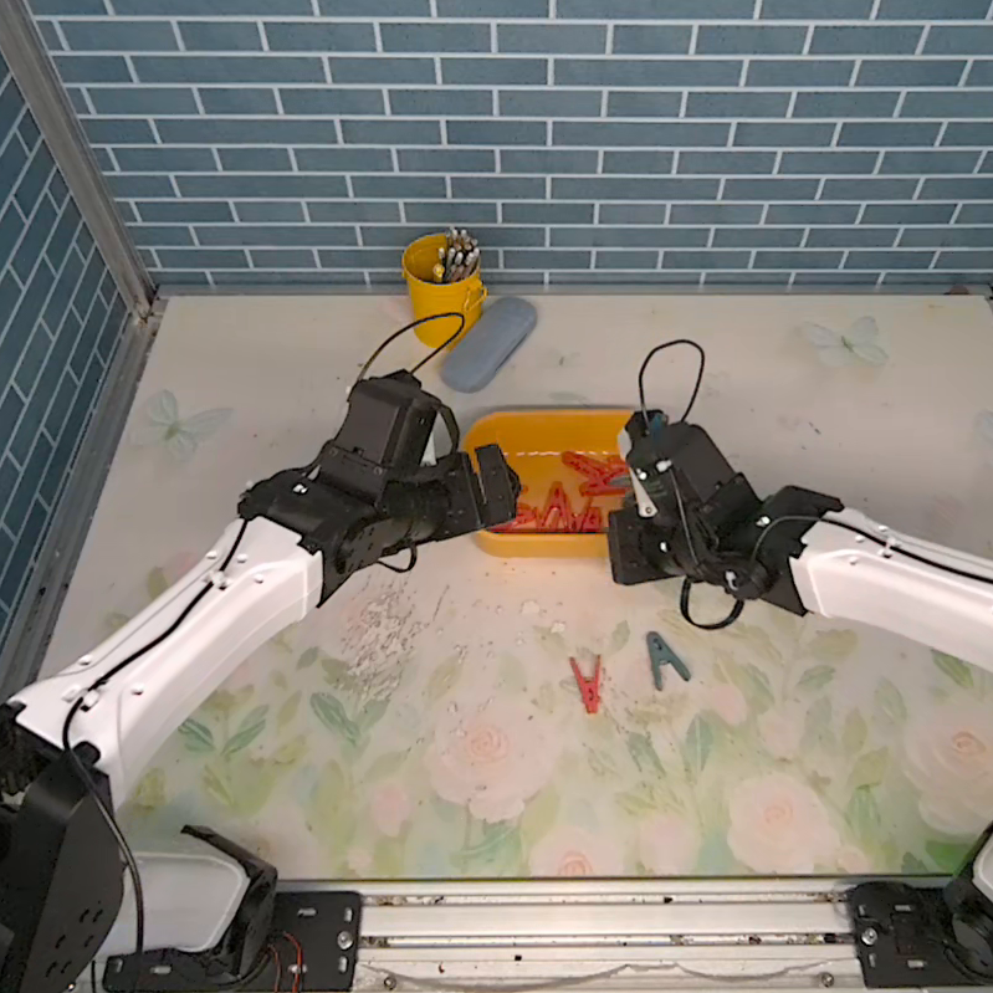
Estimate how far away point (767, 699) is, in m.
0.890
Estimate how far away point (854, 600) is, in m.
0.586
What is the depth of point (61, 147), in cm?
106.7
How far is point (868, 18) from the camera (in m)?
0.970
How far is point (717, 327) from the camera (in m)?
1.213
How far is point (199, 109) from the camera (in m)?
1.053
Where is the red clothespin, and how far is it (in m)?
(589, 687), 0.885 m
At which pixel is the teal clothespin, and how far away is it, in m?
(654, 646), 0.909 m
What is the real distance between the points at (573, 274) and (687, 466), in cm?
62.3
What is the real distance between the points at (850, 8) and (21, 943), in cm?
101.3
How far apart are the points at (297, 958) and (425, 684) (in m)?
0.244
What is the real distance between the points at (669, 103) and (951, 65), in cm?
31.2
